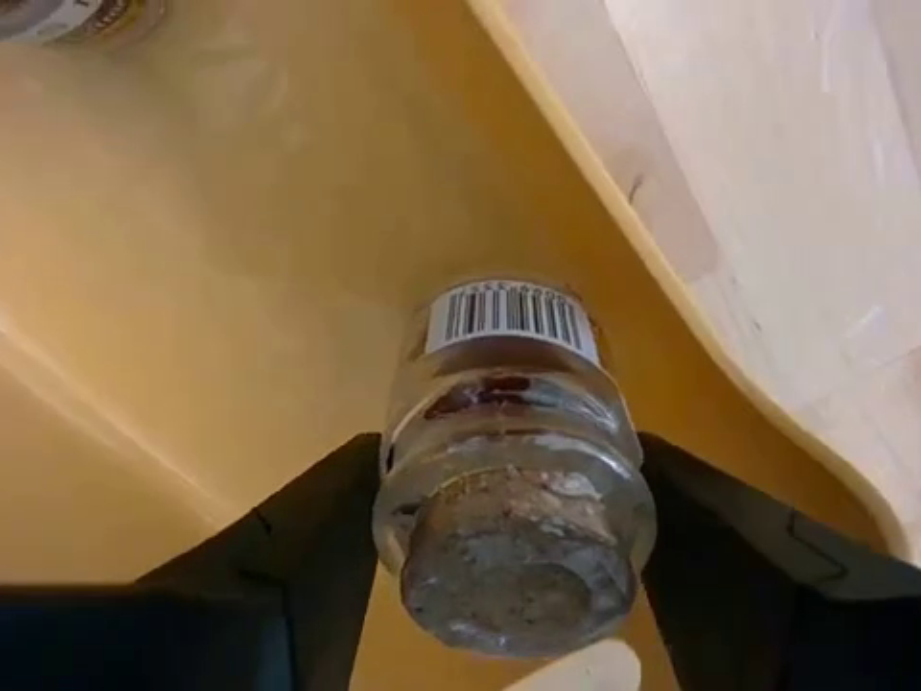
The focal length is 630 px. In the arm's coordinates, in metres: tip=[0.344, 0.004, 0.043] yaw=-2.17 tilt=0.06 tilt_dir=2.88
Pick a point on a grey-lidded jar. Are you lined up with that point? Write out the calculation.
Grey-lidded jar: pixel (515, 505)
Going straight down, the gripper lands at: (505, 454)
Error right in the picture ≈ -0.003 m
Error up in the picture ≈ 0.015 m (measured in the arm's xy plane; from this camera angle, the point appears below the landing spot)
Picture right, in the arm's axes = (cos(yaw), sin(yaw)) = (cos(-2.17), sin(-2.17)) = (-0.564, -0.826)
Picture up, in the arm's axes = (-sin(yaw), cos(yaw)) = (0.826, -0.564)
Move = error right × picture right + error up × picture up = -0.003 × (-0.564, -0.826) + 0.015 × (0.826, -0.564) = (0.014, -0.006) m
Goal = tip + move = (0.344, 0.004) + (0.014, -0.006) = (0.358, -0.002) m
Distance to move = √(0.014² + (-0.006)²) = 0.015 m
Lined up (within 0.02 m)? 0.015 < 0.02, so yes
